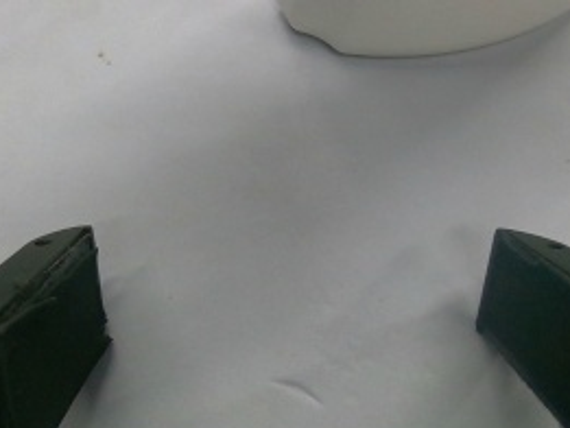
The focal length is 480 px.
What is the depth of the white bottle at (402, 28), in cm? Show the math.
Physical span ≈ 7.2 cm
Opposite edges: (293, 28), (533, 28)
Span in pixels = 533 - 293 = 240 px
Distance = focal length * physical span / span in pixels = 480 * 7.2 / 240 = 14.4 cm
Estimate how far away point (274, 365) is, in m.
0.10
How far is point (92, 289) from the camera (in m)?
0.09
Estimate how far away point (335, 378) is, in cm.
9.9
